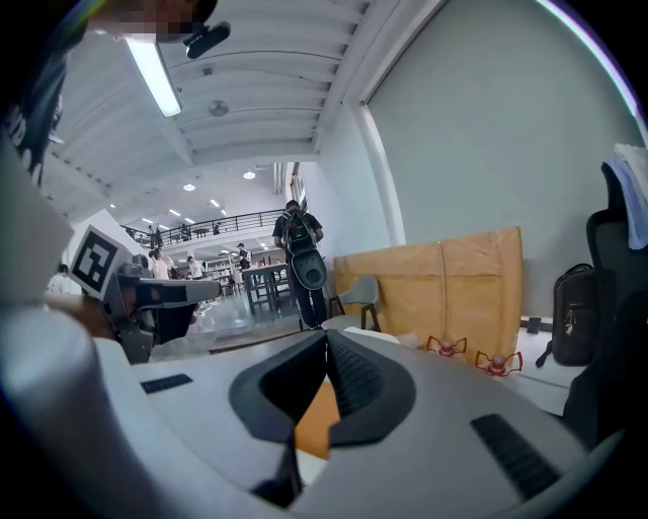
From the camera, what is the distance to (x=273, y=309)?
2.533m

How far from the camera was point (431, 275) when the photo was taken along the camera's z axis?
0.819m

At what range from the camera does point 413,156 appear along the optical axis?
3.106 ft

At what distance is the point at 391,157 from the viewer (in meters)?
1.152

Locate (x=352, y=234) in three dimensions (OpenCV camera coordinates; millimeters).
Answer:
(324, -255, 1737)

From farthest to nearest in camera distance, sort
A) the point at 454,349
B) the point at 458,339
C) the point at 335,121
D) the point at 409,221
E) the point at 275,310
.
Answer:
the point at 275,310 > the point at 335,121 > the point at 409,221 > the point at 458,339 > the point at 454,349

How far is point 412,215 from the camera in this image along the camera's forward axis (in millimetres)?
1106

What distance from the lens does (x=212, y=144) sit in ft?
5.258

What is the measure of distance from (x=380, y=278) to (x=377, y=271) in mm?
70

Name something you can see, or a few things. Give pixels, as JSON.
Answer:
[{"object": "cushion", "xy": [316, 418]}]

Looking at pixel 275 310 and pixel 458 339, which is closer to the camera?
pixel 458 339

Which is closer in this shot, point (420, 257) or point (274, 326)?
point (420, 257)

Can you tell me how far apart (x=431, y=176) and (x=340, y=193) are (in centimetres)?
112.8

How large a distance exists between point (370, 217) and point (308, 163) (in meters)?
2.251

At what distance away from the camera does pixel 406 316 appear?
1059mm

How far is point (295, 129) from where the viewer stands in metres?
1.823

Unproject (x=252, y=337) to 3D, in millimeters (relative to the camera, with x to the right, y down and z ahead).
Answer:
(-964, 1073, 1786)

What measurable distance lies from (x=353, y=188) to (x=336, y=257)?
100.7cm
